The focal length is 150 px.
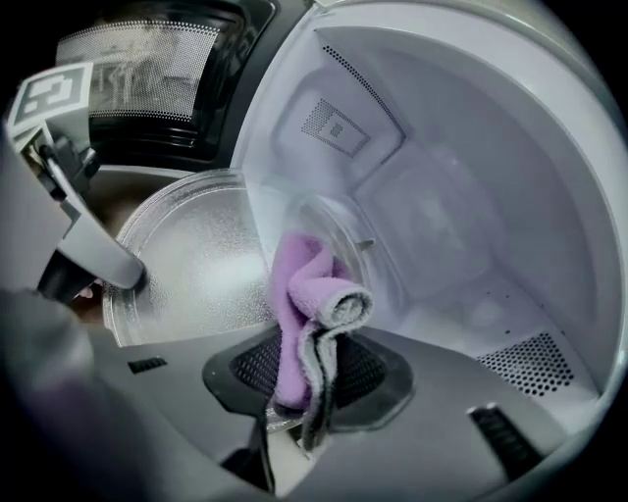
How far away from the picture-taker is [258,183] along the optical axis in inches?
6.88

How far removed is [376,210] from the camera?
0.317 meters

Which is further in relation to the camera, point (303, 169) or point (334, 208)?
point (334, 208)

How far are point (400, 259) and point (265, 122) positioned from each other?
0.326 metres

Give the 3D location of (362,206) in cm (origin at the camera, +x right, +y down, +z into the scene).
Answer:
(11.4, -10.1, 33.4)

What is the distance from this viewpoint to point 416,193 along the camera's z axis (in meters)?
0.244

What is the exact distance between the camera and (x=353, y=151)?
25.8 cm

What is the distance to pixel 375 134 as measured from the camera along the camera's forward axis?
0.225 m

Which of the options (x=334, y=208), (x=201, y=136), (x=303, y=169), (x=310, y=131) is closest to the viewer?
(x=201, y=136)

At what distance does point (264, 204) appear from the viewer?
167mm

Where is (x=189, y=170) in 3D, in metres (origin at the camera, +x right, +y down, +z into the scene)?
(-0.169, -0.108, 0.153)

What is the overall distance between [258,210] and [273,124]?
0.106 metres

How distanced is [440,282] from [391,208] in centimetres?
17.8

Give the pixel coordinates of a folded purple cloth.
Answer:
(303, 304)

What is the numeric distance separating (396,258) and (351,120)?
27.3 centimetres

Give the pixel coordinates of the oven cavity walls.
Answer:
(461, 196)

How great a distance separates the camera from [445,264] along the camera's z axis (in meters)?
0.212

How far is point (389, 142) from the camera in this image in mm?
235

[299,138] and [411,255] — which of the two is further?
[411,255]
